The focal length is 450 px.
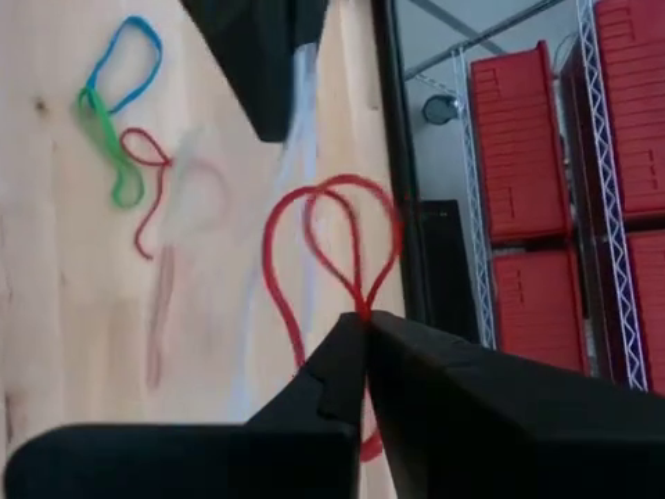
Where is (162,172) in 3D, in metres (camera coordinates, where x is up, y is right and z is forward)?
(0.052, -0.116, 0.301)

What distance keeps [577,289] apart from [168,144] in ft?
3.847

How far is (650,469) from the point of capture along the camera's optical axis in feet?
0.117

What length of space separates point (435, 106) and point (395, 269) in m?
1.531

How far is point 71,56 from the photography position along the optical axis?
26.9 cm

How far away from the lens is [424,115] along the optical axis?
1873 mm

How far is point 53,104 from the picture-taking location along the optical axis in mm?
258

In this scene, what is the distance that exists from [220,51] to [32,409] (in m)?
0.215

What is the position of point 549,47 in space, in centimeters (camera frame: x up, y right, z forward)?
(57.2, 61.4, 128.9)

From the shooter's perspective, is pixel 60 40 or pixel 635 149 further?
pixel 635 149

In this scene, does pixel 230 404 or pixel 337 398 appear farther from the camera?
pixel 230 404

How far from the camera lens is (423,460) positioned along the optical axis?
6.6cm

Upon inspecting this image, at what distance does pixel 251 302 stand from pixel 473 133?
1.160 metres

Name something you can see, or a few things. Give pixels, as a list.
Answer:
- red rubber band (323,250)

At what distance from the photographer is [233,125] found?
347mm

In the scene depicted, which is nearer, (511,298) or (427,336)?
(427,336)

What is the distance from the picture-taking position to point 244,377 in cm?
32.5

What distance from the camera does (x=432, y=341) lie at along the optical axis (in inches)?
3.31
